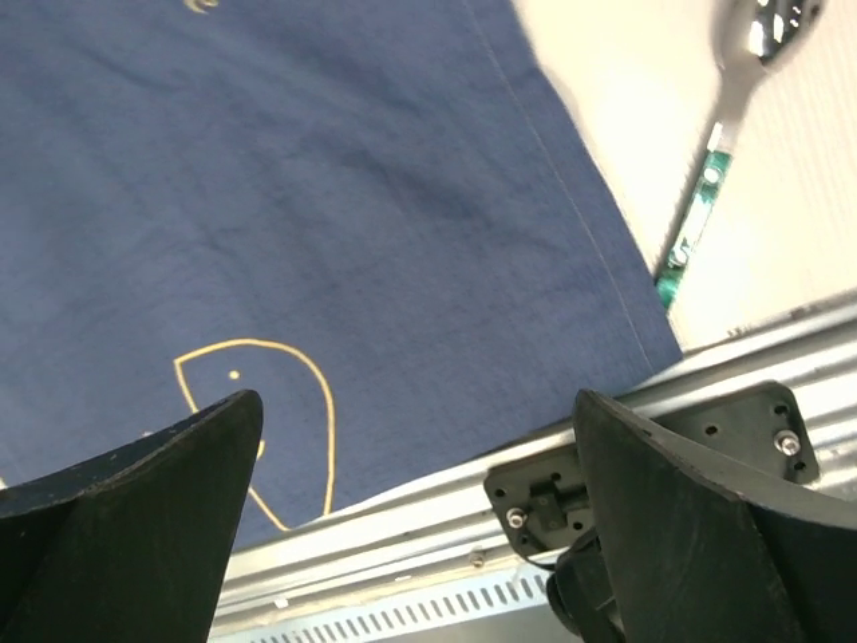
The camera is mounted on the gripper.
300 mm forward along the gripper axis — would that still leave it short of the metal spoon at pixel (763, 32)?
=> no
Does the blue cloth at pixel (338, 208) lie left or right of the jaws?
=> left
What's the lateral misalignment of the metal spoon at pixel (763, 32) relative to the jaws?
=> 164 mm right
